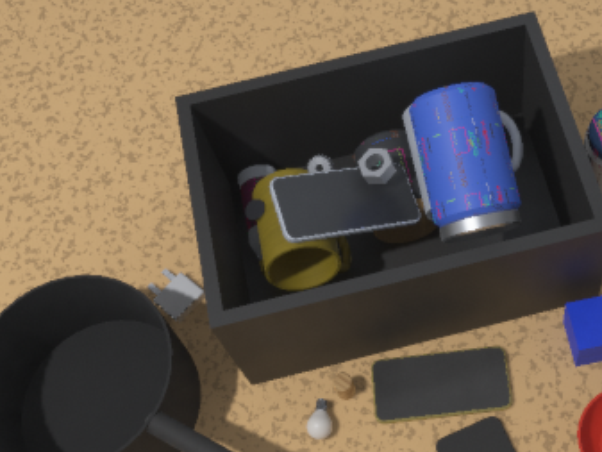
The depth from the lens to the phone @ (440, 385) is 103cm.
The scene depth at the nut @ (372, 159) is 104cm.
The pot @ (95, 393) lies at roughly 110cm from the camera.
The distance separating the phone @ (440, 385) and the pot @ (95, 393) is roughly 37cm.
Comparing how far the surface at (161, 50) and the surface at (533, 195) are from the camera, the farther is the surface at (161, 50).
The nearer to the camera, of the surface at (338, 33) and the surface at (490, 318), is the surface at (490, 318).
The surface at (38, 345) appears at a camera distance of 111cm.
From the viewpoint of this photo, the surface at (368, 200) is 103cm away.
